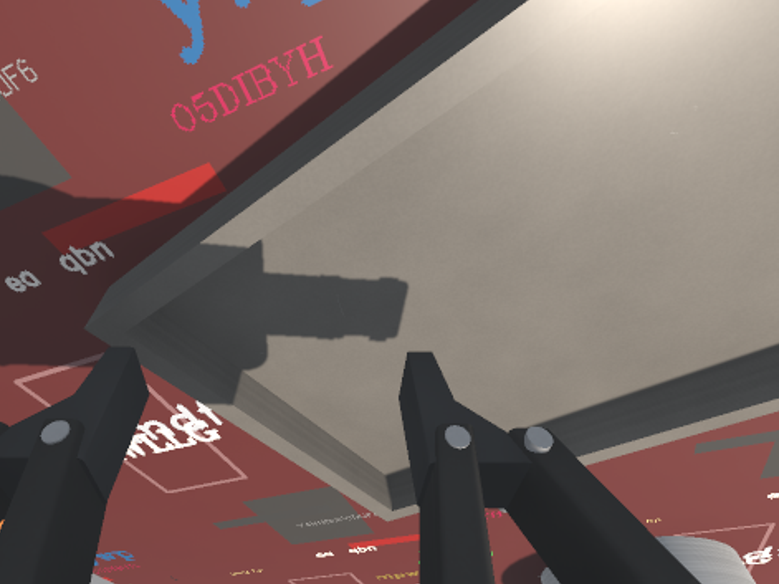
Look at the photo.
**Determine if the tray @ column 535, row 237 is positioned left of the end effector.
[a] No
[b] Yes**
[a]

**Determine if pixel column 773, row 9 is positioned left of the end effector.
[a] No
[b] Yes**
[a]

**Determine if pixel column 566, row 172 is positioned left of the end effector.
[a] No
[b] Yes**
[a]

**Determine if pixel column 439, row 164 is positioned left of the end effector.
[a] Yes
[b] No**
[b]

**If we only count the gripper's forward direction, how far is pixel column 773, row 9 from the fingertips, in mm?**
17 millimeters

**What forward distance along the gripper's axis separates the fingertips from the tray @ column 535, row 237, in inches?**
0.8 inches

